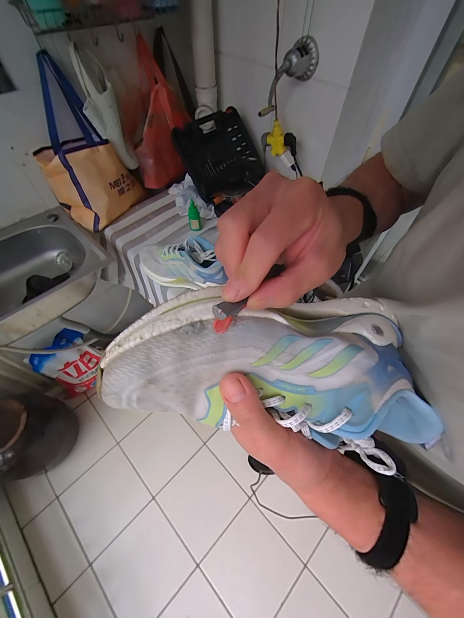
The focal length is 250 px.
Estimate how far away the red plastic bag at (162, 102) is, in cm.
87.6
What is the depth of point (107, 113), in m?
0.718
